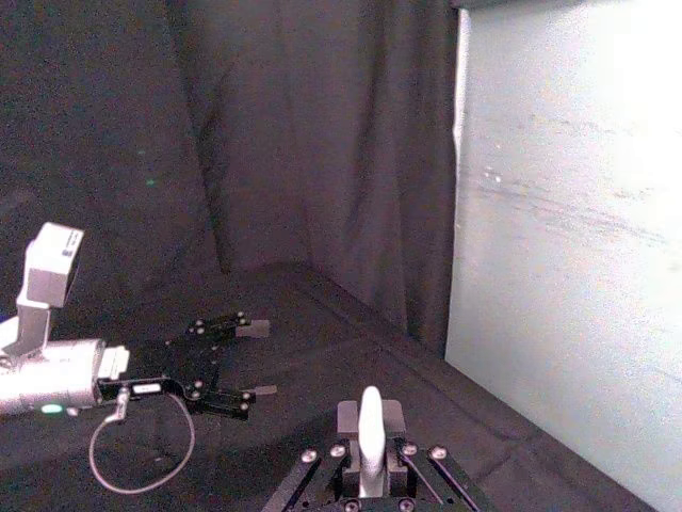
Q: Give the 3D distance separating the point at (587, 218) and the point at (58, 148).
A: ~0.848 metres.
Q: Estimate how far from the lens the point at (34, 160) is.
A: ~0.655 metres.
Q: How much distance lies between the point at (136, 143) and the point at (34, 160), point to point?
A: ~0.152 metres.
